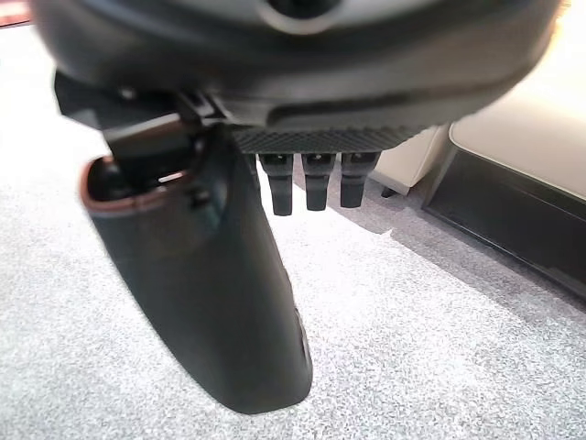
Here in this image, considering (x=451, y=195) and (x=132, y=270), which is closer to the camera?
(x=132, y=270)

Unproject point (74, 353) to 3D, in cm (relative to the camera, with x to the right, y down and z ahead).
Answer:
(-36.0, 20.7, 45.5)

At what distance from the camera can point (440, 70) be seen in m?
0.048

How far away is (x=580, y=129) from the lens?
0.421m

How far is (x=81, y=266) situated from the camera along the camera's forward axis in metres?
0.581

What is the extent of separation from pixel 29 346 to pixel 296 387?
0.584 metres

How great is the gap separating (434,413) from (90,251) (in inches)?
28.47

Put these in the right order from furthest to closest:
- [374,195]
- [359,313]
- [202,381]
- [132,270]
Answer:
1. [374,195]
2. [359,313]
3. [202,381]
4. [132,270]

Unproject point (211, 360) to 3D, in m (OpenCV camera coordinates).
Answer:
(-0.023, 0.038, 0.079)

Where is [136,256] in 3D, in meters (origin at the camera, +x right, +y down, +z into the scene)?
(-0.033, 0.006, 0.059)

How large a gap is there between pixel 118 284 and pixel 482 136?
756mm

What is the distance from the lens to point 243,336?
7.7 cm

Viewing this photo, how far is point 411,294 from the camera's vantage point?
559 mm

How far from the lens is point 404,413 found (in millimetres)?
408

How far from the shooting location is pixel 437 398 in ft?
1.393

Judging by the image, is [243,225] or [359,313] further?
[359,313]

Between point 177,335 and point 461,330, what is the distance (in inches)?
22.48

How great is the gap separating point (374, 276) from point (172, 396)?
423mm

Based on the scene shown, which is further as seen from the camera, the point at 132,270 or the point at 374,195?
the point at 374,195

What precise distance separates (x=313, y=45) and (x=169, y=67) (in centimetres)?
2.4

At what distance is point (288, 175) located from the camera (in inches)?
5.16

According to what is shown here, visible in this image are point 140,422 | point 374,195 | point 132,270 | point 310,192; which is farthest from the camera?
point 374,195

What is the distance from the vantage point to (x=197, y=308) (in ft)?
0.222
